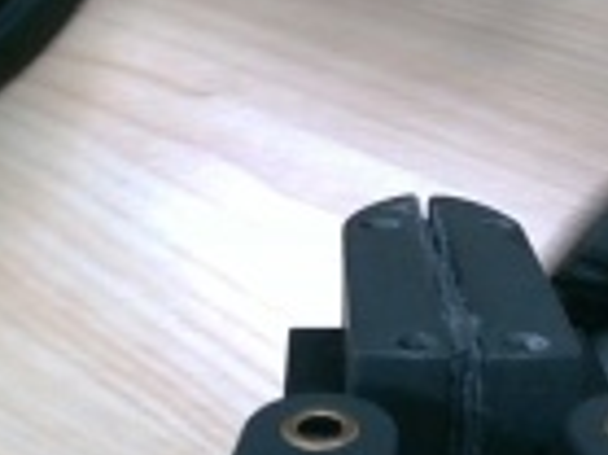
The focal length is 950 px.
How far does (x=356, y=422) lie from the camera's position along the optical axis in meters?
0.073

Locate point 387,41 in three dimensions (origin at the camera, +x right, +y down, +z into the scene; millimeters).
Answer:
(24, -52, 266)

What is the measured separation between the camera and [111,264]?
259mm

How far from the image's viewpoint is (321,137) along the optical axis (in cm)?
25.7

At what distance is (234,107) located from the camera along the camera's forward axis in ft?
0.892

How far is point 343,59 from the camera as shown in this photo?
268mm

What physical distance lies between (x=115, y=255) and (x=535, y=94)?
120mm

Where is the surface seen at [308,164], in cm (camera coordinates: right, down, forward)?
(0.2, -1.7, 25.5)

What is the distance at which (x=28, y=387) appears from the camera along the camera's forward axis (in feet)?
0.817

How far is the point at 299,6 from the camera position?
0.929 ft

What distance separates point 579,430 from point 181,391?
0.566ft

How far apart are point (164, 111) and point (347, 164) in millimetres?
62

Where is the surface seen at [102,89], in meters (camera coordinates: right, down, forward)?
(-0.060, -0.042, 0.291)

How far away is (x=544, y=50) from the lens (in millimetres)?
248

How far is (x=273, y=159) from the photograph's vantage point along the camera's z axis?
0.259 meters
